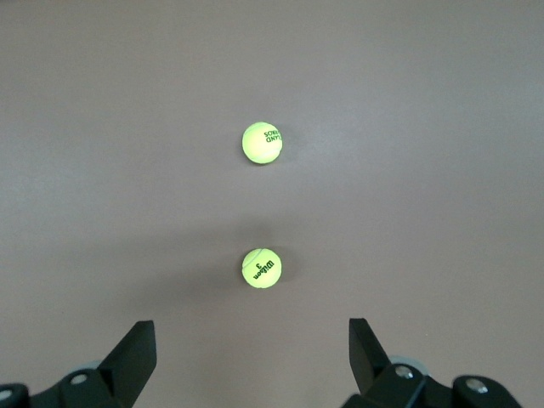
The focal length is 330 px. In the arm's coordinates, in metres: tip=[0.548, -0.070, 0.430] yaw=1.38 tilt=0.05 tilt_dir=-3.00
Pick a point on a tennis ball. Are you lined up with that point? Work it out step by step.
Tennis ball: at (261, 139)
Where the gripper would land: (269, 222)
Error right in the image ≈ -0.011 m
Error up in the image ≈ 0.140 m
Image right, in the arm's axes = (cos(yaw), sin(yaw)) = (cos(1.38), sin(1.38)) = (0.190, 0.982)
Image up, in the arm's axes = (-sin(yaw), cos(yaw)) = (-0.982, 0.190)
Move = error right × image right + error up × image up = -0.011 × (0.190, 0.982) + 0.140 × (-0.982, 0.190) = (-0.140, 0.016) m
Target = tip + move = (0.548, -0.070) + (-0.140, 0.016) = (0.408, -0.054) m
Length of the move = √((-0.140)² + 0.016²) = 0.141 m
Lined up (within 0.02 m)? 0.141 ≥ 0.02, so no
